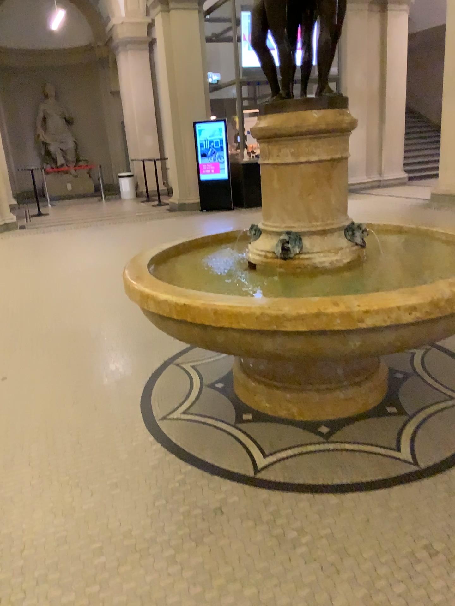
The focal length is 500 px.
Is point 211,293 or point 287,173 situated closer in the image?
point 211,293

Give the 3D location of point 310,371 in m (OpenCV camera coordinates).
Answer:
(0.44, 0.40, 2.64)

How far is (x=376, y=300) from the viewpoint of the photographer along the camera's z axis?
183cm

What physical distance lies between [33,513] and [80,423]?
69 centimetres

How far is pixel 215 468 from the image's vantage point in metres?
2.24

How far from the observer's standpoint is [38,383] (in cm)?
324

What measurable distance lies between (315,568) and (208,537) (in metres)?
0.40

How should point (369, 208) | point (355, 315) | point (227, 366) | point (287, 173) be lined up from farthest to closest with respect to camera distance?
1. point (369, 208)
2. point (227, 366)
3. point (287, 173)
4. point (355, 315)

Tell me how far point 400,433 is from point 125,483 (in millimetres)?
1292

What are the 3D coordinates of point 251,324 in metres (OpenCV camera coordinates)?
(0.09, 0.11, 1.91)

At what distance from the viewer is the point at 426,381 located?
8.85 feet

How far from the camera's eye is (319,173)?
8.00ft

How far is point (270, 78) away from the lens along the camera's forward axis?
8.13 ft

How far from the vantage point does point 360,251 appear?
2.59 meters

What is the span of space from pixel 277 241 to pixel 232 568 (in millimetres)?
1498

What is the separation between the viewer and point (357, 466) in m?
2.19

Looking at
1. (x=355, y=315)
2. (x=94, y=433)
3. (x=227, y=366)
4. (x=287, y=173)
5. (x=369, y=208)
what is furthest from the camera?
(x=369, y=208)

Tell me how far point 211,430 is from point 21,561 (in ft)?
3.35

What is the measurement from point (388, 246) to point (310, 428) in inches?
48.3

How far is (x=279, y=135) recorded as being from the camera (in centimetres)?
238

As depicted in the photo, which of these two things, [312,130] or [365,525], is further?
[312,130]

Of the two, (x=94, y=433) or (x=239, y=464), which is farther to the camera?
(x=94, y=433)

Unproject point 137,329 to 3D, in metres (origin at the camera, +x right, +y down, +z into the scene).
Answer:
(-0.71, 0.26, 3.99)
